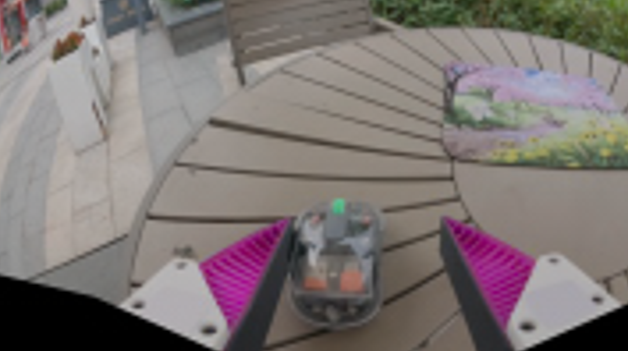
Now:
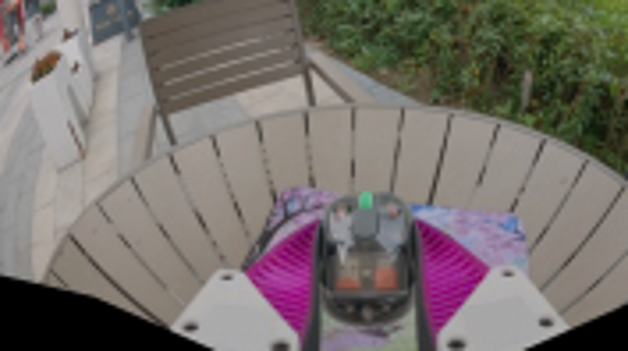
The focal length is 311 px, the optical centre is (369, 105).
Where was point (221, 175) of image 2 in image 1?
[380, 60]
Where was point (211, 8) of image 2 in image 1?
out of view
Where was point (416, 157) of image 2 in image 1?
[518, 52]
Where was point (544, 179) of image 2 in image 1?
[598, 68]
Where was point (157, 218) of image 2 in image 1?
[331, 87]
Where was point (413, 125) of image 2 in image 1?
[505, 39]
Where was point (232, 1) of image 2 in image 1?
out of view
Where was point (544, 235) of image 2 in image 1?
[611, 90]
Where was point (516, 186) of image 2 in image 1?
[583, 69]
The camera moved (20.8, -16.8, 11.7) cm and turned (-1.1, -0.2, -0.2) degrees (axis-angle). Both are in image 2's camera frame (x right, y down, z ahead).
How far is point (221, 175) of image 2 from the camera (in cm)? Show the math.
In image 1: (380, 60)
Lens distortion: too large to triangulate
Depth by eye ≈ 36.0 cm
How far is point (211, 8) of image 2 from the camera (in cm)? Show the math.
In image 1: out of view, so can't triangulate
Depth by eye ≈ 78.8 cm
